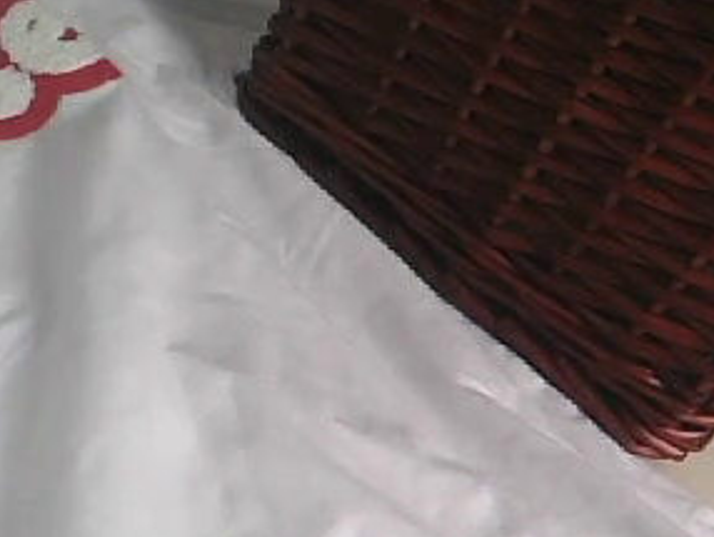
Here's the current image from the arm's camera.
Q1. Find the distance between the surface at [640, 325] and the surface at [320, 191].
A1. About 15.5 centimeters.

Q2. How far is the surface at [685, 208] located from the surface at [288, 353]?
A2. About 16.3 centimeters.

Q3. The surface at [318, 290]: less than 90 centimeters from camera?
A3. Yes.

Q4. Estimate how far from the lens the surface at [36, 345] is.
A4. About 41.0 centimeters.

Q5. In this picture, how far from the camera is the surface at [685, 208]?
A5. About 47.0 centimeters.

